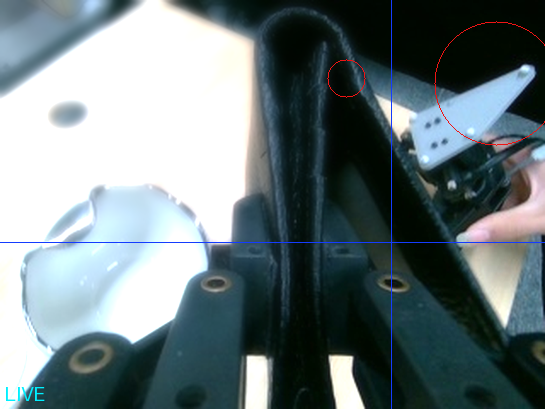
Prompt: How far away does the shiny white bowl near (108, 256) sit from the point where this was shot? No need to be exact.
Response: 0.30 meters

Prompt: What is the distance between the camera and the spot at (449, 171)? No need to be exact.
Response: 0.29 meters

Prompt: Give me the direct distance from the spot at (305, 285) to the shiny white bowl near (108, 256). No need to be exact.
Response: 0.27 meters

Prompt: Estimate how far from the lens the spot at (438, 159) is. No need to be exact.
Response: 0.28 meters

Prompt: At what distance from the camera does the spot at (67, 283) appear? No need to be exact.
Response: 0.27 meters

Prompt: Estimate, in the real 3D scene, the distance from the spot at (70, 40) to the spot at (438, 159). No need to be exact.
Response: 1.57 meters

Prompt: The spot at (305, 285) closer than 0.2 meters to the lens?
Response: yep

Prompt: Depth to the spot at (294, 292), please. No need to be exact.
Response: 0.08 meters

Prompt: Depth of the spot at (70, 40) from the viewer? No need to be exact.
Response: 1.39 meters

